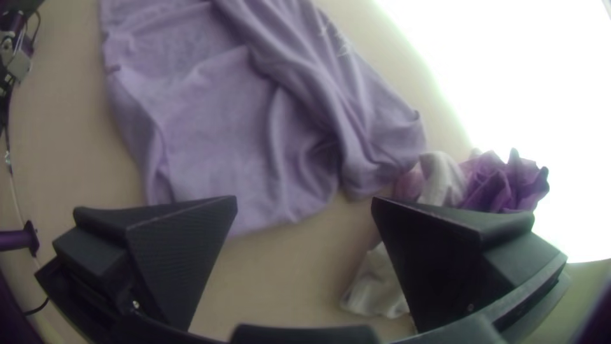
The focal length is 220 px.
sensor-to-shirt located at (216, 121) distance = 0.216m.
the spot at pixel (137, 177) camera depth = 0.179m.
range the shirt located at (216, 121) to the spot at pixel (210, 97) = 0.028m.
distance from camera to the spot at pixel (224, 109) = 0.220m.
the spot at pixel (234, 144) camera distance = 0.217m.
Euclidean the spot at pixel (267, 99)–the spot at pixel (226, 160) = 0.080m.
